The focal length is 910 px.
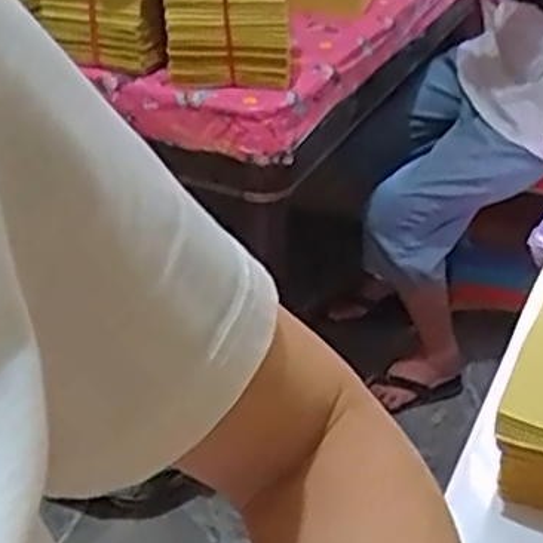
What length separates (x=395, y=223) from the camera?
1.69m

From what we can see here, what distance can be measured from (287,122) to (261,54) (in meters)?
0.10

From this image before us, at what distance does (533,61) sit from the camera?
64.16 inches

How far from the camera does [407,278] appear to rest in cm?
175.4

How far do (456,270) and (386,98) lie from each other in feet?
1.56

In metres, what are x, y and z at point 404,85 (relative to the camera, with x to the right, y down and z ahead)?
(0.263, -0.370, 1.786)

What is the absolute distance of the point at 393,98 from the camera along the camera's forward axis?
1847 mm

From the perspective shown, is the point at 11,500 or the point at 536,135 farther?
the point at 536,135

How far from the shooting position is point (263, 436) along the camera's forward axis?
32.8 cm

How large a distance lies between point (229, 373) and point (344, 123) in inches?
50.07

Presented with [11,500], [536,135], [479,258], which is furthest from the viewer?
[479,258]

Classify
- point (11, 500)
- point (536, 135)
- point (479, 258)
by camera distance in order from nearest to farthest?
point (11, 500), point (536, 135), point (479, 258)

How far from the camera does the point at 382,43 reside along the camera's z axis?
1.54 m

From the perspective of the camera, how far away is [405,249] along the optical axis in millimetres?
1701

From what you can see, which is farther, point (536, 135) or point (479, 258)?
point (479, 258)

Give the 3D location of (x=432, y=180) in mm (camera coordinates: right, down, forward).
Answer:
(305, -173, 1711)

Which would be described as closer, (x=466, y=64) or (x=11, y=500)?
(x=11, y=500)

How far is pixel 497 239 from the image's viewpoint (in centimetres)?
195.7

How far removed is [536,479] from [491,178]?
1224mm

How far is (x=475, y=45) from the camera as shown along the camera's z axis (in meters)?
1.79

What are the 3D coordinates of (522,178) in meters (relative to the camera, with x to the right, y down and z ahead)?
(0.471, -0.173, 1.676)

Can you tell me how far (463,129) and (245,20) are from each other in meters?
0.62

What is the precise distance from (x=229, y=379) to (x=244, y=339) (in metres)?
0.01
